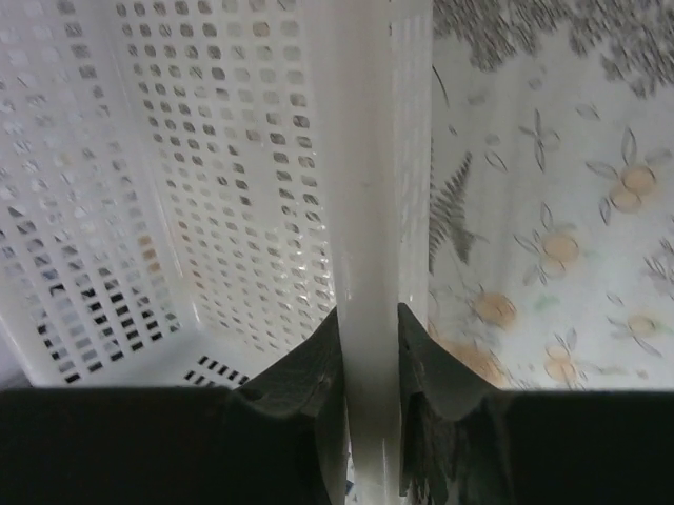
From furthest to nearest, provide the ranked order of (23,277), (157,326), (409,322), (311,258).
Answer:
(157,326)
(23,277)
(311,258)
(409,322)

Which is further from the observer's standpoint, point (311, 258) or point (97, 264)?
point (97, 264)

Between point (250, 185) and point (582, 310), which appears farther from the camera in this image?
point (250, 185)

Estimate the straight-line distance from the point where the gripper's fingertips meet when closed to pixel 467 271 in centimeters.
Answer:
6.8

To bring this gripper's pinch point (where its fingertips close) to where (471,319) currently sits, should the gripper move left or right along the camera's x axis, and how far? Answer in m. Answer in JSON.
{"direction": "right", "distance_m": 0.051}

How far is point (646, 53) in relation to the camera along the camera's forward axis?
0.126 m

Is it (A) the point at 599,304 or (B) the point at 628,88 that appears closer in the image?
(B) the point at 628,88

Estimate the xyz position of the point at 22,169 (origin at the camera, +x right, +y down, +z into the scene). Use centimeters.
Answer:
(-17.1, -4.5, 26.2)

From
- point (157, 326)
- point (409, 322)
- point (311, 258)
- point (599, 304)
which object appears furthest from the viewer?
point (157, 326)

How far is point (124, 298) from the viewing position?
31.6 centimetres

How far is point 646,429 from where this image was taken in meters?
0.030

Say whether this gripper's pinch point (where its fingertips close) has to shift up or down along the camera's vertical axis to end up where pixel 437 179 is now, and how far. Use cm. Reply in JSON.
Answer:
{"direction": "up", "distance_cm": 5.0}

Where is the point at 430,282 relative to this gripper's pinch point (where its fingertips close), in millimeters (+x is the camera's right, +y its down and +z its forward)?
(32, -6, 64)

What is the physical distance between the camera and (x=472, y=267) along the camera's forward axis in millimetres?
195

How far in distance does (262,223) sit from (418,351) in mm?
177

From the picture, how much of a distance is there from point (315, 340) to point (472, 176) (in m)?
0.103

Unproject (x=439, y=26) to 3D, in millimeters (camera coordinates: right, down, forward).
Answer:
(36, -80, 158)

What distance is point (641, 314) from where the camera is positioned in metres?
0.159

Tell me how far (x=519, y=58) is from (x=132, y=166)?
243 millimetres

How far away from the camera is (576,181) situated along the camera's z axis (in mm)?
153

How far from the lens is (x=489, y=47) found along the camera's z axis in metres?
0.151

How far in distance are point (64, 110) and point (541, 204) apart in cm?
25.8

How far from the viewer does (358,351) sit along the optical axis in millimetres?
103

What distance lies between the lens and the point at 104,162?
28.9 centimetres

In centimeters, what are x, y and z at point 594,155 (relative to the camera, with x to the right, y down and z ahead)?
(8.7, -3.3, 14.6)

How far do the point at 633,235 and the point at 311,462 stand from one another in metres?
0.142

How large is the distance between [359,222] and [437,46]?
0.103 metres
